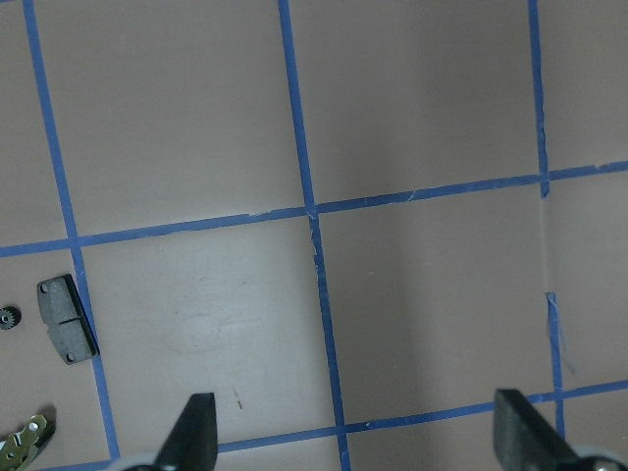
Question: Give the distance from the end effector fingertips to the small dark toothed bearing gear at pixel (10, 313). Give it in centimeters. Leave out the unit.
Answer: 43.2

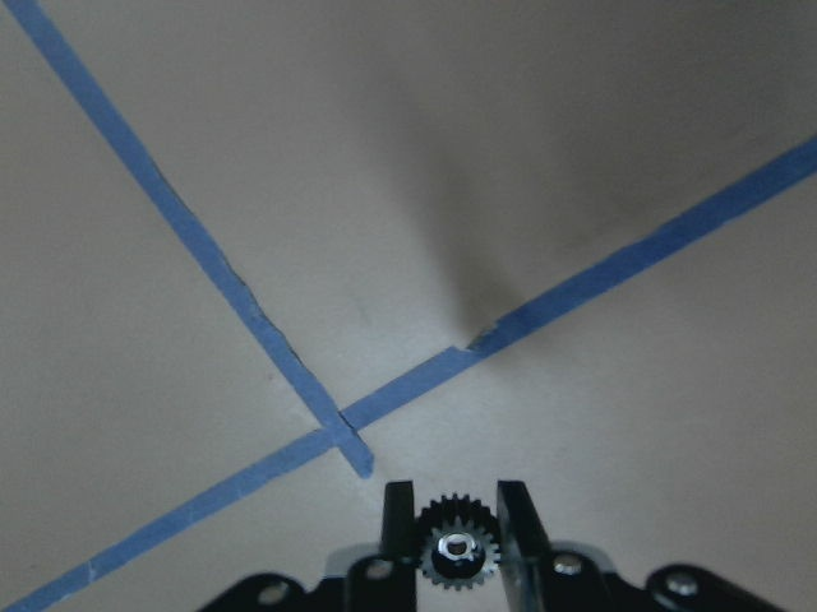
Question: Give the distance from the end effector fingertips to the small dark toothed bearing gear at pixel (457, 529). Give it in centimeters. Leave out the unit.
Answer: 2.7

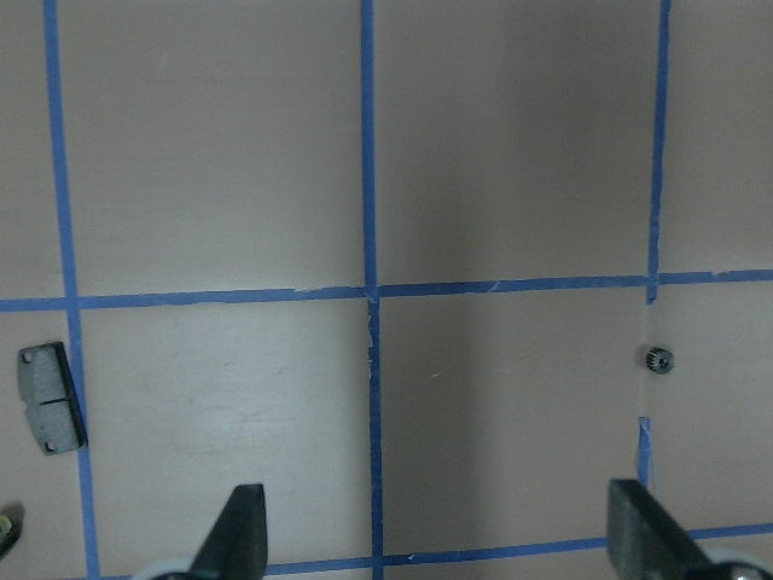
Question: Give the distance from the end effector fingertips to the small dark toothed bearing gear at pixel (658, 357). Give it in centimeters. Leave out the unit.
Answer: 39.3

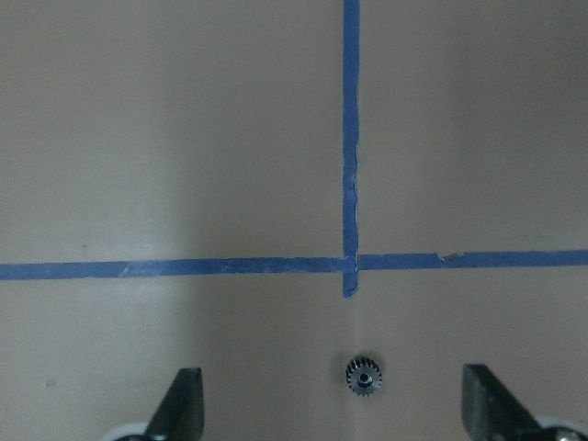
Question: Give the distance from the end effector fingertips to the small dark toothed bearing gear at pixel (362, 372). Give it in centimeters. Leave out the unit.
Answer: 10.9

